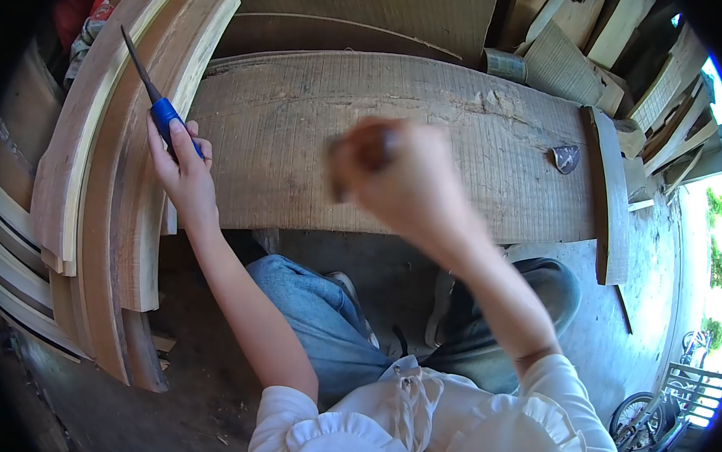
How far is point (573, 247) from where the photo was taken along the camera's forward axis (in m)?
0.717

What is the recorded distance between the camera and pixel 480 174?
361 mm

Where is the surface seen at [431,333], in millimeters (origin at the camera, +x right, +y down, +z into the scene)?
(191, 290, 620)

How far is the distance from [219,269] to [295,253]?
43.2 centimetres

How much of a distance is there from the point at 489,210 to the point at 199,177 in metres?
0.384

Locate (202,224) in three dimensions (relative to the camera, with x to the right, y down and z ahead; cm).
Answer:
(-14.5, -0.3, 19.8)

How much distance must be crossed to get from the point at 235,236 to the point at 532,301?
1.569ft

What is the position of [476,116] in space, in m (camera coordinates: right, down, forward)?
(0.193, -0.188, 0.368)

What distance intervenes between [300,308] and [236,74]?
0.397m

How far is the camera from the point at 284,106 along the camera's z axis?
1.134ft

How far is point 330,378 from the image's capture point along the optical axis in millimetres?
324

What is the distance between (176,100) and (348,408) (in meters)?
0.448

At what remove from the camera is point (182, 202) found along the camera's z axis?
0.616 ft

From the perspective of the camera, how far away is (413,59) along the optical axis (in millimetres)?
367

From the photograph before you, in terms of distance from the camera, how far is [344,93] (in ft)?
1.164

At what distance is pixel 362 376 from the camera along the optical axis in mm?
361

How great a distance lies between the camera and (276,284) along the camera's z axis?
291 mm
